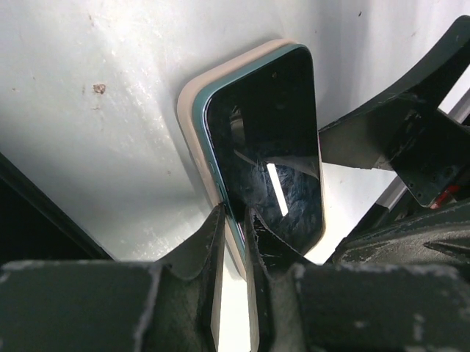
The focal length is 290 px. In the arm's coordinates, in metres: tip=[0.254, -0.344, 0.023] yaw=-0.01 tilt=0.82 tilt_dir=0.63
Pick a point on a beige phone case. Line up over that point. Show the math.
Beige phone case: at (189, 92)
Where the gripper would land: (234, 212)
Error right in the image ≈ -0.018 m
Error up in the image ≈ 0.061 m
Image right, in the arm's axes = (cos(yaw), sin(yaw)) = (cos(-0.01), sin(-0.01)) = (1.000, -0.010)
Image up, in the arm's axes = (-sin(yaw), cos(yaw)) = (0.010, 1.000)
Move = error right × image right + error up × image up = -0.018 × (1.000, -0.010) + 0.061 × (0.010, 1.000) = (-0.017, 0.061) m
Target = tip + move = (0.254, -0.344) + (-0.017, 0.061) = (0.237, -0.283) m
Length of the move = √((-0.017)² + 0.061²) = 0.063 m
Lined up to begin with (within 0.02 m)? 0.063 ≥ 0.02, so no
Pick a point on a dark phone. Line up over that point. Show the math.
Dark phone: at (261, 117)
Where the gripper would land: (234, 212)
Error right in the image ≈ 0.013 m
Error up in the image ≈ 0.048 m
Image right, in the arm's axes = (cos(yaw), sin(yaw)) = (cos(-0.01), sin(-0.01)) = (1.000, -0.010)
Image up, in the arm's axes = (-sin(yaw), cos(yaw)) = (0.010, 1.000)
Move = error right × image right + error up × image up = 0.013 × (1.000, -0.010) + 0.048 × (0.010, 1.000) = (0.013, 0.048) m
Target = tip + move = (0.254, -0.344) + (0.013, 0.048) = (0.267, -0.296) m
Length of the move = √(0.013² + 0.048²) = 0.050 m
Lined up to begin with (within 0.02 m)? 0.050 ≥ 0.02, so no
